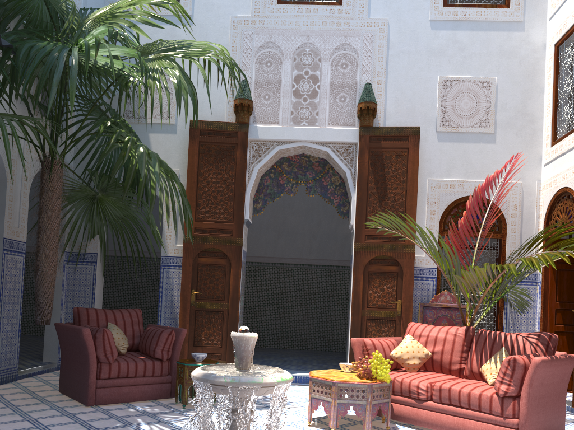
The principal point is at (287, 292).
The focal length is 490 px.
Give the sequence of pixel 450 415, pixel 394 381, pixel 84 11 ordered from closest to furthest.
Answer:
pixel 450 415 → pixel 394 381 → pixel 84 11

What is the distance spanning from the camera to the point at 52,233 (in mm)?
3689

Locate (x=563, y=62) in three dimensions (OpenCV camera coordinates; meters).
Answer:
(2.58, -2.15, 4.59)

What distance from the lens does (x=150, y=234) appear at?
7726 millimetres

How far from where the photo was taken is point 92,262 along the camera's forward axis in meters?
4.93

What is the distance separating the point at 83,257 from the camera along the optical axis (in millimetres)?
4923

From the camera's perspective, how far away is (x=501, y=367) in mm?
2820

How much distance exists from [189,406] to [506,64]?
4.34 meters

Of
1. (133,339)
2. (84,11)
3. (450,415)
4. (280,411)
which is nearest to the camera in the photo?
(280,411)

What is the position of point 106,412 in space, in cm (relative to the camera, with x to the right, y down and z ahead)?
(-118, 78, 320)

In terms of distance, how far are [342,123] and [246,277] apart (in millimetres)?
3352

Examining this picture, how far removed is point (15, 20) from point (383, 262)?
12.2 ft

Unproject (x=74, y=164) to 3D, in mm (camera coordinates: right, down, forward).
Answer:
(-2150, -1291, 4961)

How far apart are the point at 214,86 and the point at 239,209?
1284mm

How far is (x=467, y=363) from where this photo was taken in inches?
133

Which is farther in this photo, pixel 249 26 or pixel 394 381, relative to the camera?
pixel 249 26

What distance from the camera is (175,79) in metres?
3.40

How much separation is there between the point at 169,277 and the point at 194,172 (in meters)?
1.07

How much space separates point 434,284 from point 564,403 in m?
1.87

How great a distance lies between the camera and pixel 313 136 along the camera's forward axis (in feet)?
15.9

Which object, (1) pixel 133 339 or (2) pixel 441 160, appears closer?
(1) pixel 133 339

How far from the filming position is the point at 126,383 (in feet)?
11.4

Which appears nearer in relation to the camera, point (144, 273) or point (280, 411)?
point (280, 411)
